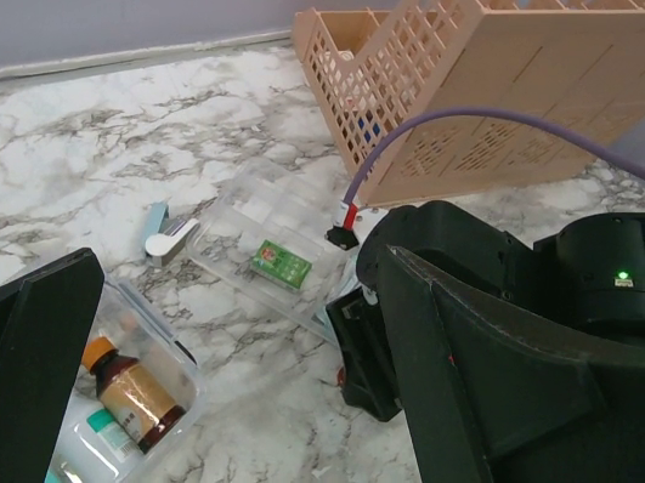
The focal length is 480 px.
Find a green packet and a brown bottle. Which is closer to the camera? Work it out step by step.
Green packet: at (276, 263), depth ~ 49.2 cm
Brown bottle: at (130, 392), depth ~ 37.8 cm
Compare the depths: 37.8 < 49.2
Closer to the camera: brown bottle
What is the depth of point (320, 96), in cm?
65.9
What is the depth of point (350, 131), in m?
0.59
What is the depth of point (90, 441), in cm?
35.5
